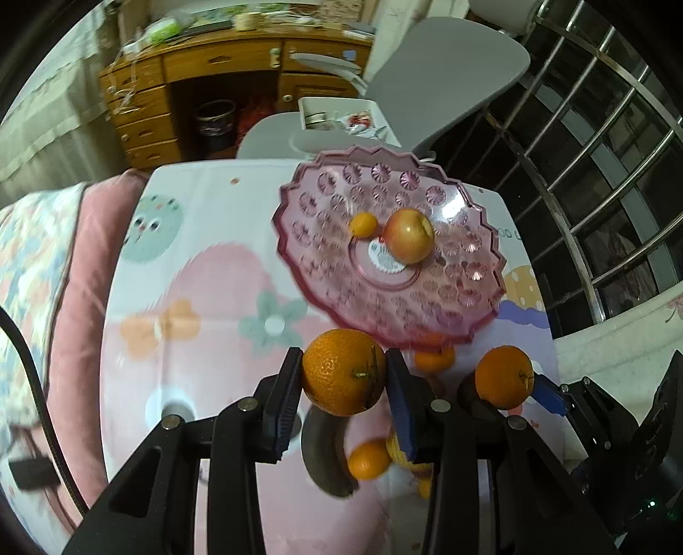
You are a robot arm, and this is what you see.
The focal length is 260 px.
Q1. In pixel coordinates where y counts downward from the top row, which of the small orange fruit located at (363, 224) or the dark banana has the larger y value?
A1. the dark banana

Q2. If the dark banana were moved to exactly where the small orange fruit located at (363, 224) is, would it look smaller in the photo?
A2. yes

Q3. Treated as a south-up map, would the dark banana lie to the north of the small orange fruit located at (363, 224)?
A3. yes

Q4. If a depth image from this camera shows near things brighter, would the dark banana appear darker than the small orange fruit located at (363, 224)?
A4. no

